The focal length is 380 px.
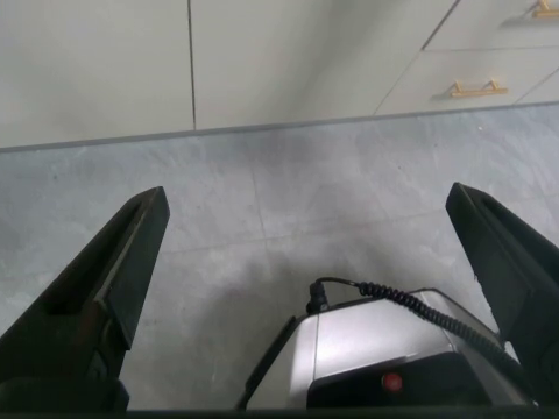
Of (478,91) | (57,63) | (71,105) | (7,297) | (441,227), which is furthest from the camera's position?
(441,227)

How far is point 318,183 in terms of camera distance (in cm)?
90.7

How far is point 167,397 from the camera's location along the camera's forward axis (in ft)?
2.292

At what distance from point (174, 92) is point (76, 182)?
32.2 centimetres

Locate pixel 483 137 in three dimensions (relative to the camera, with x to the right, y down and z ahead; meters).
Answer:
(0.558, -0.196, 1.037)

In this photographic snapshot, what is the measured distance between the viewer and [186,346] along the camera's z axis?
0.735m

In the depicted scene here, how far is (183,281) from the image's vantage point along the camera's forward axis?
2.541 ft

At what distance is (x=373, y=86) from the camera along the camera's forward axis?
75.5 centimetres

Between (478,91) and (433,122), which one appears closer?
(478,91)

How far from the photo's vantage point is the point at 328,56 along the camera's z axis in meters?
0.641

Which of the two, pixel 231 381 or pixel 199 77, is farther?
pixel 231 381

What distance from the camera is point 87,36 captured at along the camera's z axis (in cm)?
50.0

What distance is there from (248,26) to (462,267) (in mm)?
720

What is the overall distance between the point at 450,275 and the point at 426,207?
0.171 meters

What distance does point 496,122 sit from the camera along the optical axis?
1.062 metres

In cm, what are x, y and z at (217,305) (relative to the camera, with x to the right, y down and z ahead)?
(-12.8, 19.5, 77.1)

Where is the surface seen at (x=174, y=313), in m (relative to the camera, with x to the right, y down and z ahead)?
(-0.210, 0.206, 0.750)

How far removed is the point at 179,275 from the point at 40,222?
0.296m

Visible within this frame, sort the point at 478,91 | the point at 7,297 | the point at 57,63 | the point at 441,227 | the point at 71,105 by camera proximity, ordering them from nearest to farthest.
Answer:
the point at 57,63, the point at 71,105, the point at 7,297, the point at 478,91, the point at 441,227

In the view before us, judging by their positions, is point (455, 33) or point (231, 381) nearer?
point (455, 33)

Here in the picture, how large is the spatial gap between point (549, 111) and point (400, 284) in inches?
29.34

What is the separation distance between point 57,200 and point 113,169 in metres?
0.127

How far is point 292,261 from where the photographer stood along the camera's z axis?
83.2 cm
